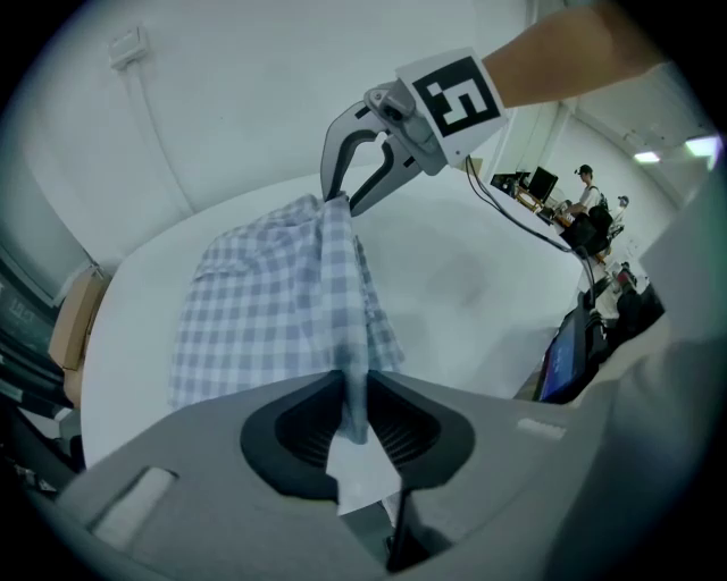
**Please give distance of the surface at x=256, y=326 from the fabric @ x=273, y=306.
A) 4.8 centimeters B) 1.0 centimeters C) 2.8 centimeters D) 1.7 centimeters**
C

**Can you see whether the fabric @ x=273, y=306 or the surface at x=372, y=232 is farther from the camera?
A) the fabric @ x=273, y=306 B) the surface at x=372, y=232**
B

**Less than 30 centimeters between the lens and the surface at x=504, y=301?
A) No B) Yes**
B

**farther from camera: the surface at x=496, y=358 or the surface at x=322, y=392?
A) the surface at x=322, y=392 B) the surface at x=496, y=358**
B

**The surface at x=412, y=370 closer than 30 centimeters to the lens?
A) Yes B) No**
A

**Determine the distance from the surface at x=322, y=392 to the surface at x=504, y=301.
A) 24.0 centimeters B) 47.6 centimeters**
A

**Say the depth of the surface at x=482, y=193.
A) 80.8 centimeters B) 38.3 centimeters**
B

